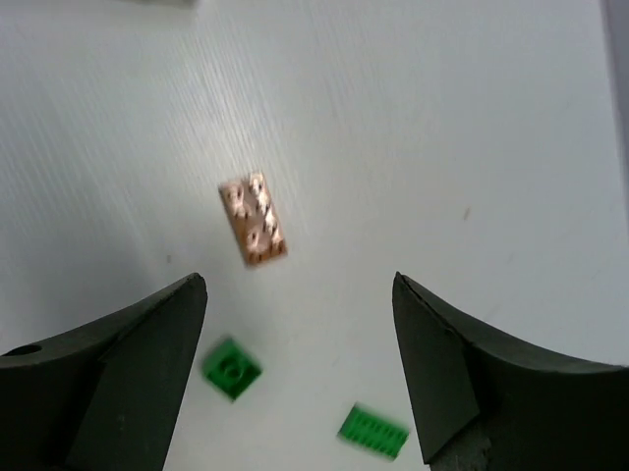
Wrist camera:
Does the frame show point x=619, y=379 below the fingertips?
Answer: yes
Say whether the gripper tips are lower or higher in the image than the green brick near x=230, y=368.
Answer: higher
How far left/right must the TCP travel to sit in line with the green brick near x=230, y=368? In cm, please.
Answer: 5.5 centimetres left
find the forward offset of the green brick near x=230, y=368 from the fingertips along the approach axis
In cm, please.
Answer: 2.3 centimetres
